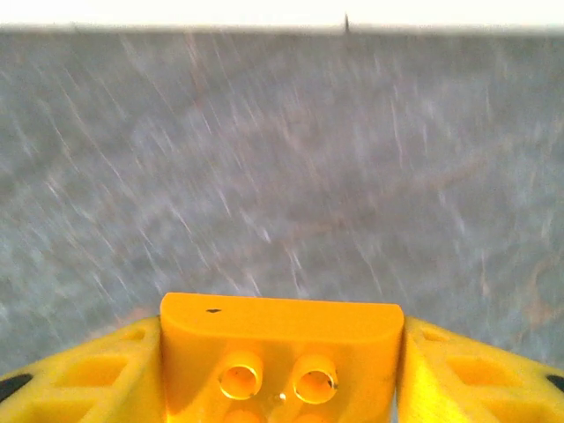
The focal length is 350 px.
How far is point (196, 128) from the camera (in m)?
0.17
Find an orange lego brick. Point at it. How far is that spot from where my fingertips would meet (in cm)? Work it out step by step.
Where the fingertips would meet: pixel (286, 338), depth: about 9.3 cm
Orange lego brick: pixel (248, 360), depth: about 7.5 cm
Forward = object depth - fingertip depth = 7.5 - 9.3 = -1.8 cm
Right of the fingertips: about -0.9 cm
Down from the fingertips: about -0.2 cm
Distance = sqrt(forward^2 + right^2 + down^2) = sqrt((-1.8)^2 + (-0.9)^2 + (-0.2)^2) = 2.0 cm
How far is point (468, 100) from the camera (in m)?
0.15
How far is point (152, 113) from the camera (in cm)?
17.6
